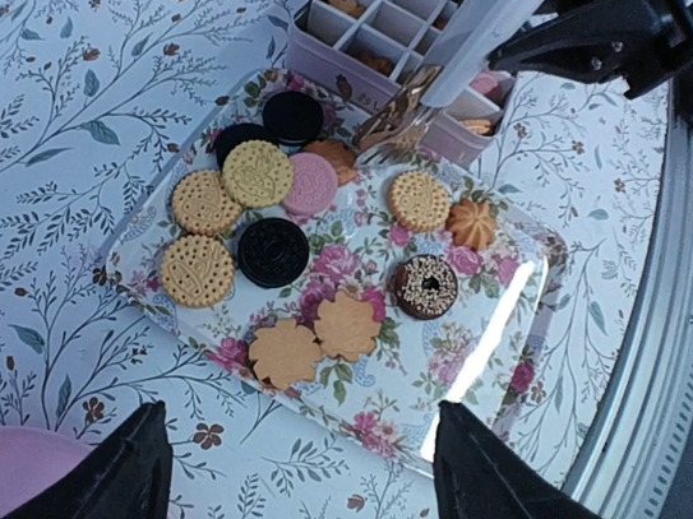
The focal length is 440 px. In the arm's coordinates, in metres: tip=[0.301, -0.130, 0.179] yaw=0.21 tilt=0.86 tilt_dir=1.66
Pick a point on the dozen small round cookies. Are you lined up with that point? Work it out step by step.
Dozen small round cookies: at (257, 174)
Spot straight below the gripper: (264, 400)
Gap right in the picture: about -0.009 m
Gap up in the picture: about 0.145 m
Picture right, in the arm's axes = (cos(yaw), sin(yaw)) = (cos(0.21), sin(0.21)) = (0.978, 0.208)
Picture up, in the arm's axes = (-sin(yaw), cos(yaw)) = (-0.208, 0.978)
Move = gap right * picture right + gap up * picture up = -0.009 * (0.978, 0.208) + 0.145 * (-0.208, 0.978) = (-0.039, 0.140) m
Goal = tip + move = (0.301, -0.130) + (-0.039, 0.140) = (0.262, 0.010) m
Distance to move = sqrt((-0.039)^2 + 0.140^2) = 0.145 m
Lined up (within 0.02 m)? 0.145 >= 0.02, so no
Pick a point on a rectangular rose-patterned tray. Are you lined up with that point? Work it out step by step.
Rectangular rose-patterned tray: at (497, 329)
Spot straight below the gripper: (264, 400)
Gap right in the picture: about 0.167 m
Gap up in the picture: about 0.041 m
Picture right, in the arm's axes = (cos(yaw), sin(yaw)) = (cos(0.21), sin(0.21)) = (0.978, 0.208)
Picture up, in the arm's axes = (-sin(yaw), cos(yaw)) = (-0.208, 0.978)
Move = gap right * picture right + gap up * picture up = 0.167 * (0.978, 0.208) + 0.041 * (-0.208, 0.978) = (0.155, 0.075) m
Goal = tip + move = (0.301, -0.130) + (0.155, 0.075) = (0.456, -0.055) m
Distance to move = sqrt(0.155^2 + 0.075^2) = 0.172 m
Lined up (within 0.02 m)? 0.172 >= 0.02, so no
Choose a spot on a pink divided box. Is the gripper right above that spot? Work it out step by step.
Pink divided box: at (318, 50)
Spot straight below the gripper: (264, 400)
Gap right in the picture: about 0.030 m
Gap up in the picture: about 0.238 m
Picture right, in the arm's axes = (cos(yaw), sin(yaw)) = (cos(0.21), sin(0.21)) = (0.978, 0.208)
Picture up, in the arm's axes = (-sin(yaw), cos(yaw)) = (-0.208, 0.978)
Move = gap right * picture right + gap up * picture up = 0.030 * (0.978, 0.208) + 0.238 * (-0.208, 0.978) = (-0.020, 0.239) m
Goal = tip + move = (0.301, -0.130) + (-0.020, 0.239) = (0.281, 0.109) m
Distance to move = sqrt((-0.020)^2 + 0.239^2) = 0.240 m
Lined up (within 0.02 m)? 0.240 >= 0.02, so no
